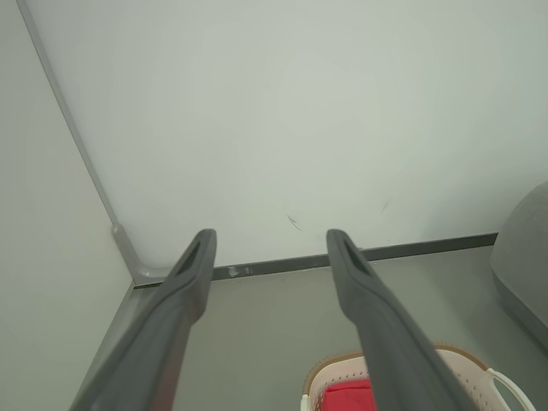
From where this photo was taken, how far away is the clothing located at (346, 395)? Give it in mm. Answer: The depth is 444 mm.
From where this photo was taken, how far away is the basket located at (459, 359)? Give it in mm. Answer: The depth is 434 mm.
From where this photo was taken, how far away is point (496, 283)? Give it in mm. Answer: The depth is 637 mm.
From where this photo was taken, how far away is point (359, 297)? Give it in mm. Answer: The depth is 73 mm.
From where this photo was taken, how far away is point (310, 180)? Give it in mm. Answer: The depth is 771 mm.
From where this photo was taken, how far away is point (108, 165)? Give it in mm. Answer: The depth is 735 mm.
